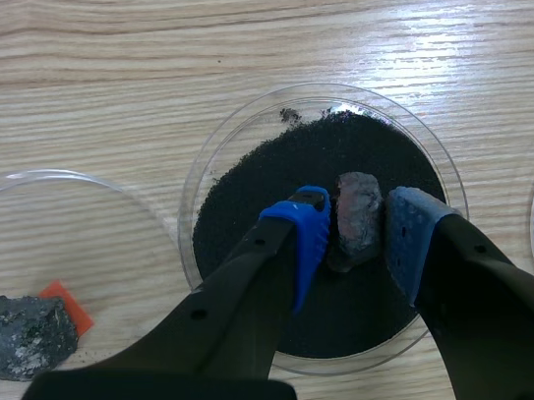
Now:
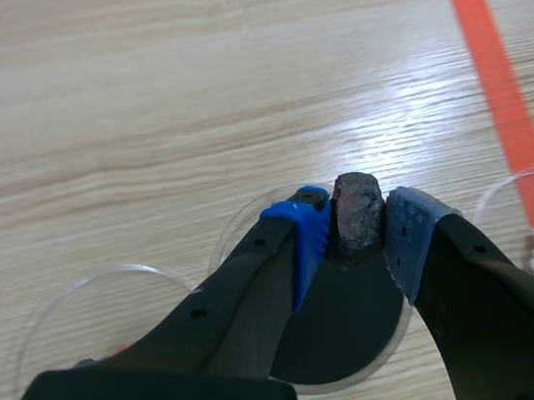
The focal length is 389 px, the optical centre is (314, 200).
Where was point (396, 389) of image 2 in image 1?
[419, 373]
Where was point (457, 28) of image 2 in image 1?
out of view
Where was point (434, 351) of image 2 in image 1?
hidden
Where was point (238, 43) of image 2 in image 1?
out of view
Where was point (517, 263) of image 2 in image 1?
out of view
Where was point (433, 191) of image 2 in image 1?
[499, 120]
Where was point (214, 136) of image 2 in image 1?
[206, 2]
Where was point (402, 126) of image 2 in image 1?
[471, 24]
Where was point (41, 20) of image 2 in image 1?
out of view
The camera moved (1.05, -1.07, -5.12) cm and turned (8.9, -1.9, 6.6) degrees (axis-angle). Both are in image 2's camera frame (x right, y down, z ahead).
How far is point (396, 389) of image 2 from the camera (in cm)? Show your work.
In image 1: (419, 373)
Lens distortion: small
Without the rotation = (419, 373) rotated by (-8.9, 1.9, -6.6) degrees = (467, 438)
Shift in x = 467 − 396 = 71 px
Pixels from centre = 467 − 314 = 153 px
Depth = (focal length × move right − pixels from centre × move ahead) ÷ shift = (389 × 1.05 − 153 × (-5.12)) ÷ 71 = (408.45 − (-783.36)) ÷ 71 = 1191.81 ÷ 71 = 16.8 cm
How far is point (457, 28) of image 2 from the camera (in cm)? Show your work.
In image 1: out of view, so can't triangulate
Depth ≈ 21.6 cm
